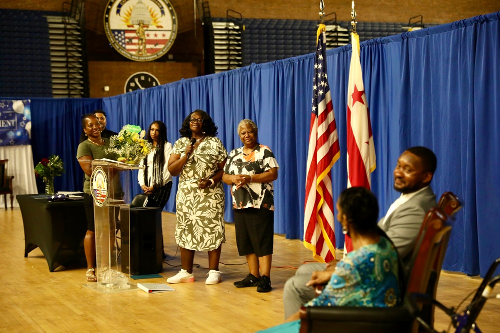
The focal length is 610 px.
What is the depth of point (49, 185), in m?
7.305
